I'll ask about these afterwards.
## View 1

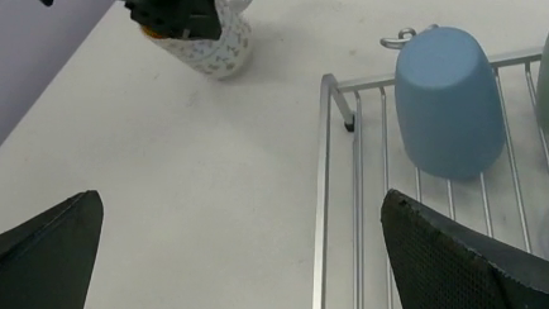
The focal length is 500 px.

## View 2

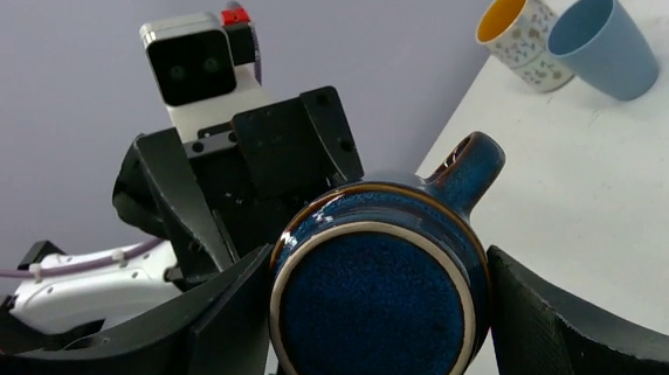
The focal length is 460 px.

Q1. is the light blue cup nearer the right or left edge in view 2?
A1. Right

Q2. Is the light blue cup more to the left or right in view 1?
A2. Right

